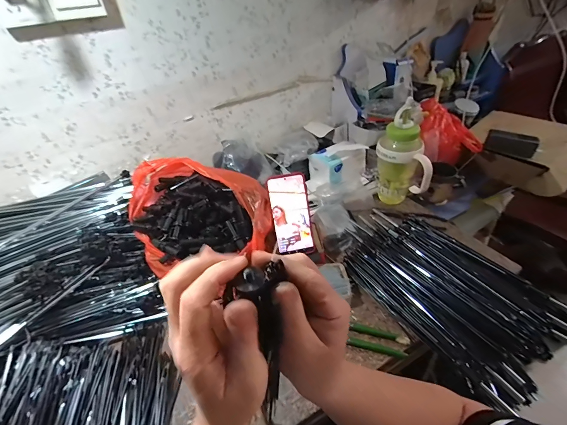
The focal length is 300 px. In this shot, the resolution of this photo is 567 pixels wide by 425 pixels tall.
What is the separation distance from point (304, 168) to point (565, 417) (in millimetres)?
1207

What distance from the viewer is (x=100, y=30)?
601mm

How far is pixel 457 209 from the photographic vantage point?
2.694ft

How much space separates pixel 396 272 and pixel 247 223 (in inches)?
12.05

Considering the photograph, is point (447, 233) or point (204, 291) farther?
point (447, 233)

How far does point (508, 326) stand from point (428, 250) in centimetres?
18.3

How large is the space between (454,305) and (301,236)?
11.51 inches

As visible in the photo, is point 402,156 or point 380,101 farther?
point 380,101

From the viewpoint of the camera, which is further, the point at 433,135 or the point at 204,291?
the point at 433,135

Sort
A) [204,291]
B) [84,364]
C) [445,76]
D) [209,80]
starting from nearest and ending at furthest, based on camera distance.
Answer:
1. [204,291]
2. [84,364]
3. [209,80]
4. [445,76]

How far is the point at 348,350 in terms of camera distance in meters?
0.504

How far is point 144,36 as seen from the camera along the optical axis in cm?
64.6

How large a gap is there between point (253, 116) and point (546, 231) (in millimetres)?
1227

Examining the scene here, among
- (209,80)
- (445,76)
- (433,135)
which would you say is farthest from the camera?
(445,76)

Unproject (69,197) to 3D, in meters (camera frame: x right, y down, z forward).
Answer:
(-0.502, -0.036, 0.698)

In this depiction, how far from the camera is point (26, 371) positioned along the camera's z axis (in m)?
0.434

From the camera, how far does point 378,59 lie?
939 millimetres

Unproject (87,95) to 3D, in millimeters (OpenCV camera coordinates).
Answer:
(-428, -256, 651)

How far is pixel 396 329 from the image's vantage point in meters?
0.530

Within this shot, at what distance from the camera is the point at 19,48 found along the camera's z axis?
559 mm

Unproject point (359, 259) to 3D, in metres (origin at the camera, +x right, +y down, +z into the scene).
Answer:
(0.161, 0.099, 0.625)

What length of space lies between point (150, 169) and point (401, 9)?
0.898m

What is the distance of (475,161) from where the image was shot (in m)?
0.958
